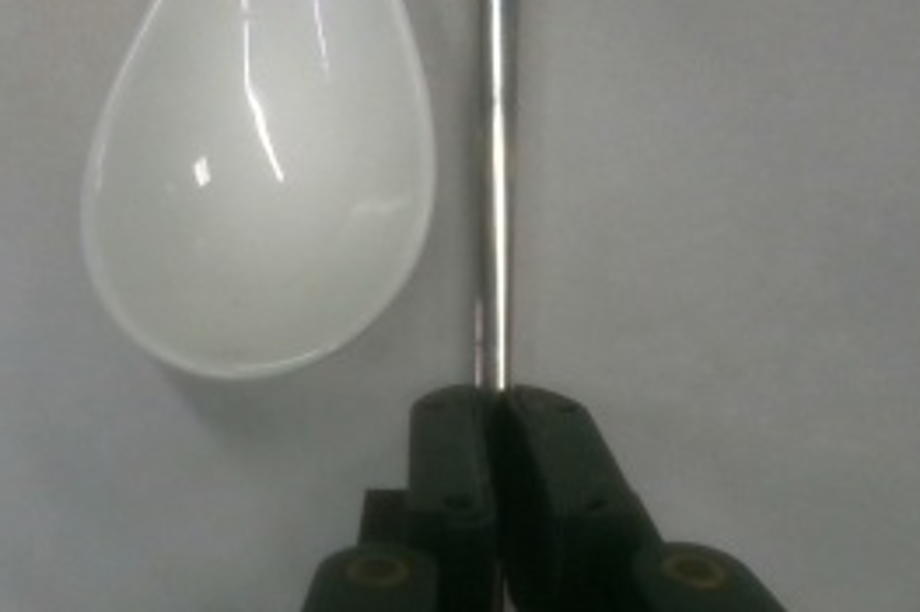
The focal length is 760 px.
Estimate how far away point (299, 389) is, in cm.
11.1
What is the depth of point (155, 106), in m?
0.105
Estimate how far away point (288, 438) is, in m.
0.111
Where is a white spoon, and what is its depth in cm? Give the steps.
Pixel: (260, 183)
Edge pixels: (85, 176), (432, 176)
Apparent size = 432 - 85 = 347 px
True size ≈ 4.5 cm
Distance = focal length * true size / apparent size = 760 * 4.5 / 347 = 9.9 cm
